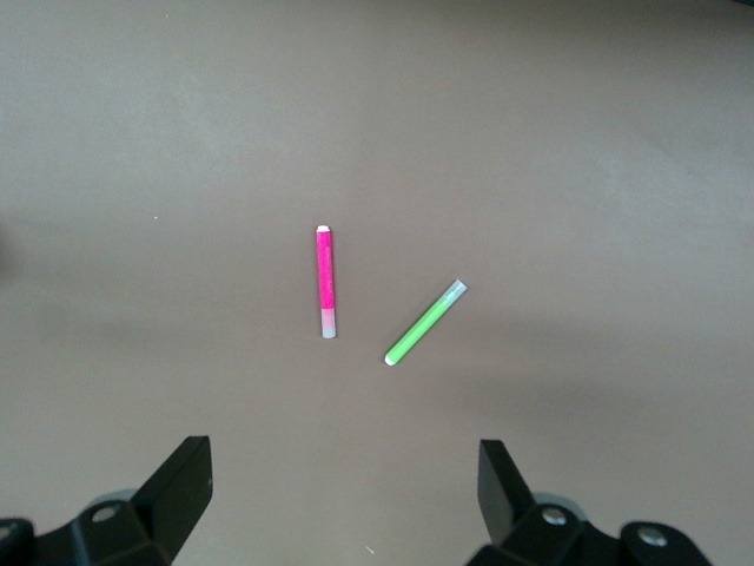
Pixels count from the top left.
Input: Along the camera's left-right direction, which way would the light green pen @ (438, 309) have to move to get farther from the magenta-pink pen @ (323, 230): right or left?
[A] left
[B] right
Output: [B] right
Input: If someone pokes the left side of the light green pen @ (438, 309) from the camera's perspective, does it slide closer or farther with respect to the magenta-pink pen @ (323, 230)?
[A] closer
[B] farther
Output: [B] farther
